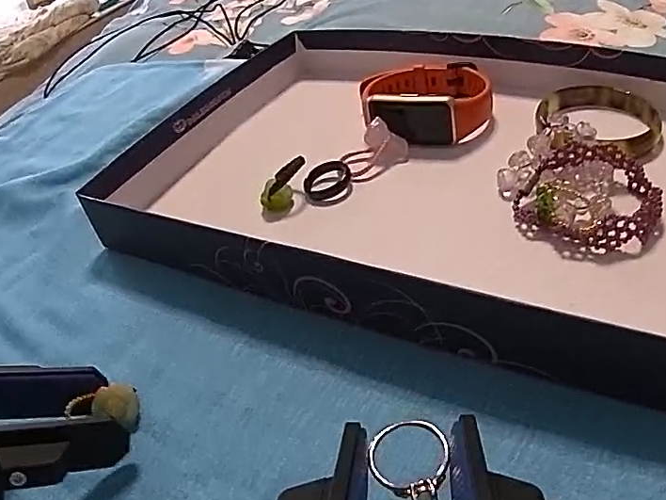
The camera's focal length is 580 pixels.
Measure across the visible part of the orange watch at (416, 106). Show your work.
Real size ≈ 6.2 cm
Opposite edges: (363, 110), (492, 101)
Apparent size = sqrt((492 - 363)^2 + (110 - 101)^2) = 129 px
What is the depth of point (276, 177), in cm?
25.3
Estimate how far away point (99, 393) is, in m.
0.173
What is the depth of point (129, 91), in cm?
40.9
